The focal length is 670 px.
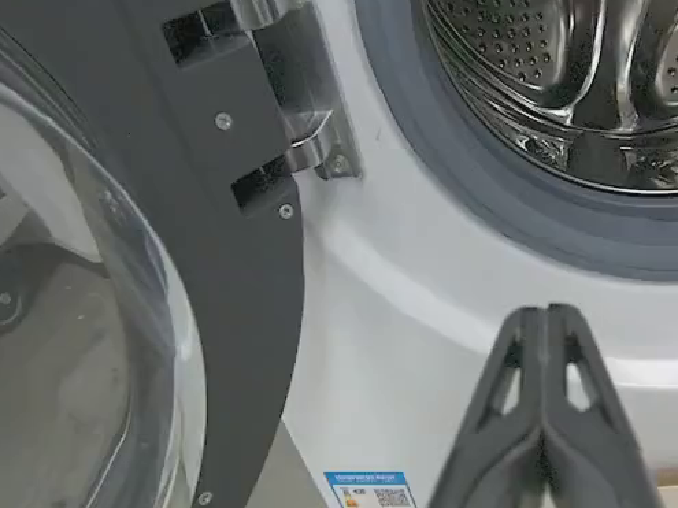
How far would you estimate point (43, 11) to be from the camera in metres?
0.273

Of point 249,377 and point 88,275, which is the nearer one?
point 88,275

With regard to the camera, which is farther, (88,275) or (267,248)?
(267,248)

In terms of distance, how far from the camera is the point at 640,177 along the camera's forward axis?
47.8 centimetres

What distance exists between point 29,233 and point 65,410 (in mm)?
88

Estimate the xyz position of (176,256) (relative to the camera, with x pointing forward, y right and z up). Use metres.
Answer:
(0.329, -0.070, -0.001)

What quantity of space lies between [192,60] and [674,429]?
14.92 inches

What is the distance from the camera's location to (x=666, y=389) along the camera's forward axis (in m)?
0.415

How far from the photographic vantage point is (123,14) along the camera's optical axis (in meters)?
0.291

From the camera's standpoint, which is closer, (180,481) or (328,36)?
(180,481)

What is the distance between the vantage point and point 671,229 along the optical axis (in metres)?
0.396

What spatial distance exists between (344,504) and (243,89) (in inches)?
15.50

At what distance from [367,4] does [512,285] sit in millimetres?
190

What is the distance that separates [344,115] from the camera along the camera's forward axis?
1.271 ft

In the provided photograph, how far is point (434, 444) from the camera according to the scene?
51.2 centimetres

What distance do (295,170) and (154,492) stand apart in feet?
0.557

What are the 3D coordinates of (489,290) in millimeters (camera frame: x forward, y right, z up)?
(434, 95, -24)

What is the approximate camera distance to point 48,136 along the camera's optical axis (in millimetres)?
286

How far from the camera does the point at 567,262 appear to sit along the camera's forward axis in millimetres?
404

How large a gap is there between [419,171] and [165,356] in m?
0.177

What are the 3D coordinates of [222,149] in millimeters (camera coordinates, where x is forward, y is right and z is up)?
(334, -51, 47)
